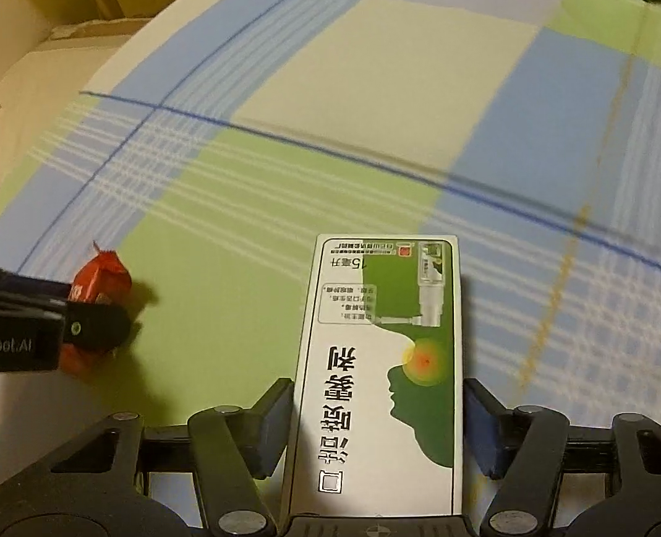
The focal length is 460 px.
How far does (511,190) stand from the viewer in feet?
0.683

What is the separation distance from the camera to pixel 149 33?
381 millimetres

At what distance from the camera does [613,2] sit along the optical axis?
284 mm

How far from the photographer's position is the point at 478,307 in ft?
0.598

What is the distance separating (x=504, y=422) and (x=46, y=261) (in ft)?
0.884

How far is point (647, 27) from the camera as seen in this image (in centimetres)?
26.2

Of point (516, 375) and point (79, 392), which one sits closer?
point (516, 375)

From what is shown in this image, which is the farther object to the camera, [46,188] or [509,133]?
[46,188]

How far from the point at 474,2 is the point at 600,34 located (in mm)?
99

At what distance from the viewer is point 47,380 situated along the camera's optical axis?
0.206m

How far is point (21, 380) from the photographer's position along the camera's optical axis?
209mm

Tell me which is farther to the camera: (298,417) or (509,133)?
(509,133)

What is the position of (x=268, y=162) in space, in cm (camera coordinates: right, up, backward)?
(-3.5, 5.8, -25.0)

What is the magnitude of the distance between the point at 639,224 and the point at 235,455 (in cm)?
20.2

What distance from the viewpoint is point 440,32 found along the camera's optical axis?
287 millimetres

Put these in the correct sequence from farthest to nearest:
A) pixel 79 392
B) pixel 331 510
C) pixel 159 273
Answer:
pixel 159 273 → pixel 79 392 → pixel 331 510

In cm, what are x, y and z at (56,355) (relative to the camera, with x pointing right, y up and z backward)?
(-9.2, -2.8, -13.3)

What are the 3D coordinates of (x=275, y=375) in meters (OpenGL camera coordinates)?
(-0.023, -0.043, -0.185)

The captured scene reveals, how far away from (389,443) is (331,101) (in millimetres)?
210

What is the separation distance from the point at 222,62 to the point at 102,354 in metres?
0.226

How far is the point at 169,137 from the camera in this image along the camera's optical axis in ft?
0.931

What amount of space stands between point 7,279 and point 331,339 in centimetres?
15.5

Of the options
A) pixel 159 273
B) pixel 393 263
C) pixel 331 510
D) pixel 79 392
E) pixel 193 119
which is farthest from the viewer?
pixel 193 119
